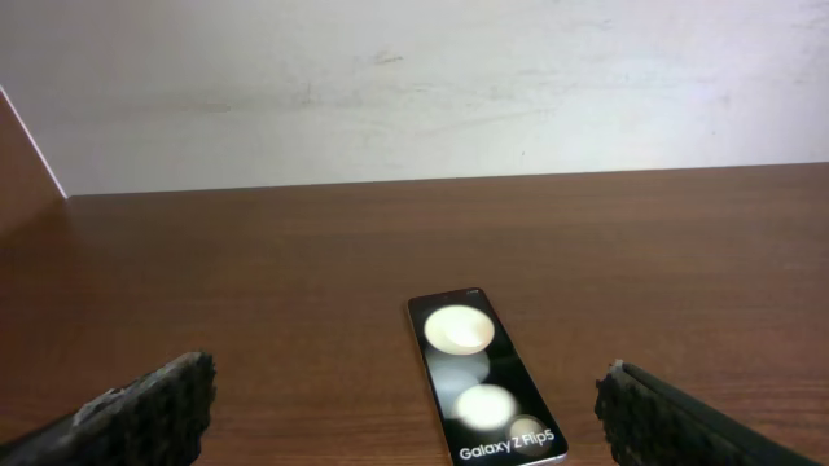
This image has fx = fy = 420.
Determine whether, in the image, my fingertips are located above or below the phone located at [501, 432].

Above.

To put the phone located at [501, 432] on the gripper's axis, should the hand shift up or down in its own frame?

Down.

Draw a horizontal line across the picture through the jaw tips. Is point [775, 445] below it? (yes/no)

Yes.

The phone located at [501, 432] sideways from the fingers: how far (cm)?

Right 5.4 cm.

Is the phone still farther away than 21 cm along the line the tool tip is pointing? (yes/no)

No.

